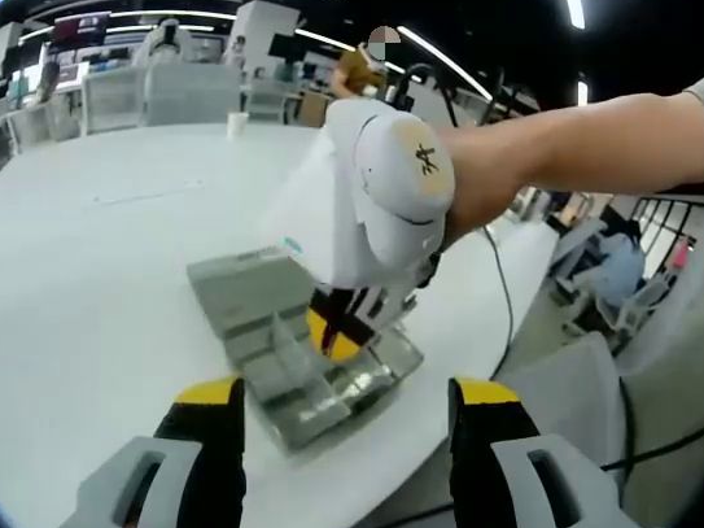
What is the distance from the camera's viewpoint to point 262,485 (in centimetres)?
15.9

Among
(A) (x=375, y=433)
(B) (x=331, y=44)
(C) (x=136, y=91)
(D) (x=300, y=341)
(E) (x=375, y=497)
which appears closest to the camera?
(E) (x=375, y=497)

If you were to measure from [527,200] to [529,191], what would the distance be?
0.158 ft

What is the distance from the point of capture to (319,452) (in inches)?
7.89

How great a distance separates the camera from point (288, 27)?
10.348 ft

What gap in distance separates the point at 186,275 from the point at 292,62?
4023mm

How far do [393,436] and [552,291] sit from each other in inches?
122.79

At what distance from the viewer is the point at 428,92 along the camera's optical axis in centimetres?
109.9

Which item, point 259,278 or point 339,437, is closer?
point 339,437

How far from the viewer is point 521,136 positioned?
13.1 centimetres

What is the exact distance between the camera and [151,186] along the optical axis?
16.98 inches

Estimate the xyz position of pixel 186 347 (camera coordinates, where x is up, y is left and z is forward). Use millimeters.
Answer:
(-85, 167, 234)

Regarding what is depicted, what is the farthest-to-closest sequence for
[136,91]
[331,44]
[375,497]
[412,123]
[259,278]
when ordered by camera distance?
[331,44]
[136,91]
[259,278]
[375,497]
[412,123]

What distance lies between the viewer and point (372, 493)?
0.587ft

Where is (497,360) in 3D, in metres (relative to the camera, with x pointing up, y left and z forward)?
(-0.145, -0.222, 0.360)

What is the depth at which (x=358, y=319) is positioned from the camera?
18.9 centimetres

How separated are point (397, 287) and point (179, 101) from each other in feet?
4.07

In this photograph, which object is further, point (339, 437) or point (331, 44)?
point (331, 44)

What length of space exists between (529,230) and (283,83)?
2.62m

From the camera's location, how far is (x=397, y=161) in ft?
0.24

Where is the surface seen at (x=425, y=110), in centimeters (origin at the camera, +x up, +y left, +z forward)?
(74.7, -36.9, 116.9)

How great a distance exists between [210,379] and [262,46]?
4.37 meters

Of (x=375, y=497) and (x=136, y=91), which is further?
(x=136, y=91)
